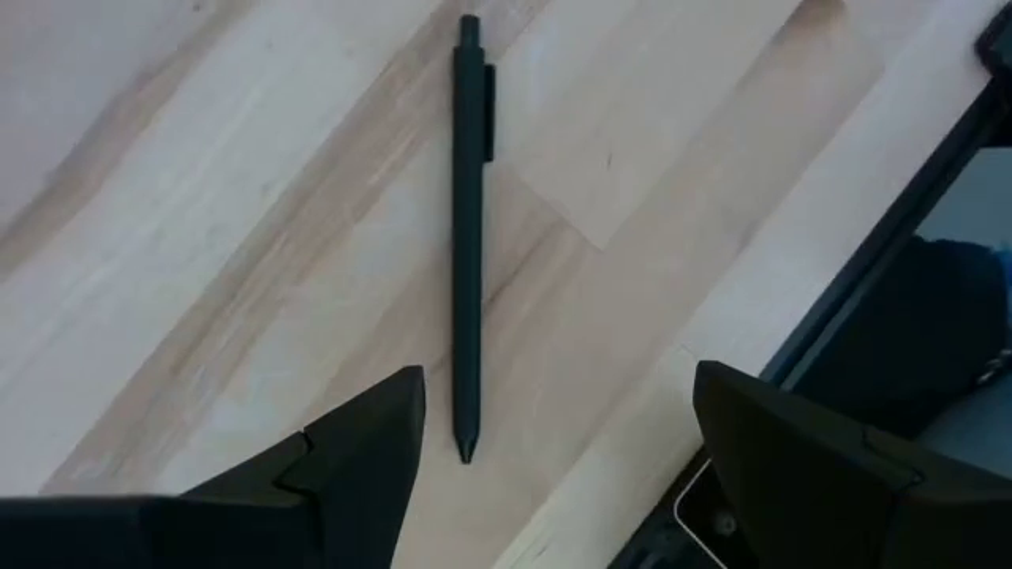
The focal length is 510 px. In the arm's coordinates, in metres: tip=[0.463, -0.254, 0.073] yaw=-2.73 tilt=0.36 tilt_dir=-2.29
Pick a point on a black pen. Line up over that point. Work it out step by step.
Black pen: pixel (472, 73)
Going straight down, the gripper lands at: (483, 316)
Error right in the image: about -0.003 m
Error up in the image: about 0.072 m
Image right, in the arm's axes = (cos(yaw), sin(yaw)) = (cos(-2.73), sin(-2.73)) = (-0.916, -0.400)
Image up, in the arm's axes = (-sin(yaw), cos(yaw)) = (0.400, -0.916)
Move = error right * image right + error up * image up = -0.003 * (-0.916, -0.400) + 0.072 * (0.400, -0.916) = (0.032, -0.065) m
Target = tip + move = (0.463, -0.254) + (0.032, -0.065) = (0.495, -0.319) m
Length of the move = sqrt(0.032^2 + (-0.065)^2) = 0.072 m
Lined up before moving (within 0.02 m)? 0.072 >= 0.02, so no
